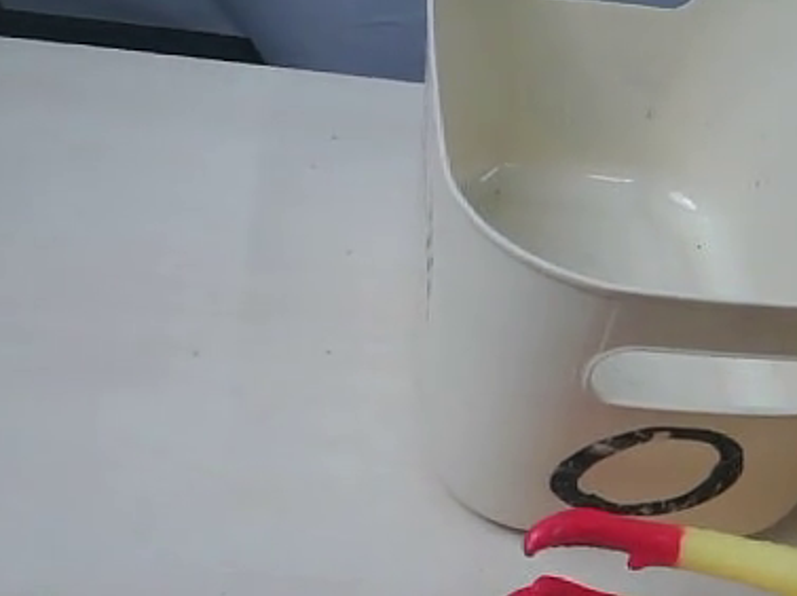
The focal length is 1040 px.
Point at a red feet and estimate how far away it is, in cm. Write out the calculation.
Position in the image: (654, 546)
Opposite edges: (530, 528), (679, 547)
Span in pixels = √((679 - 530)² + (547 - 528)²) = 150 px
Real span ≈ 4.4 cm
Distance = focal length × real span / span in pixels = 1040 × 4.4 / 150 = 30.5 cm
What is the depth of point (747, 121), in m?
0.48
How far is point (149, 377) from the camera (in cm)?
42.7
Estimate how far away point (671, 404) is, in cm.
33.1
